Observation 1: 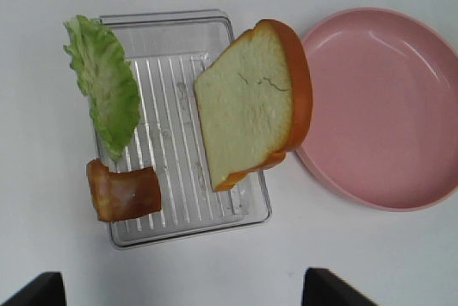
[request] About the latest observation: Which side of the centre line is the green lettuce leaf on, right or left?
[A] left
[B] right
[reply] A
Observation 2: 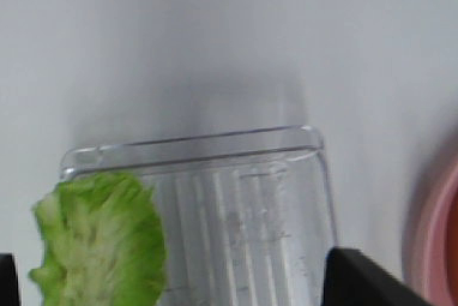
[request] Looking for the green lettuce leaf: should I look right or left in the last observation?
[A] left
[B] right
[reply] A
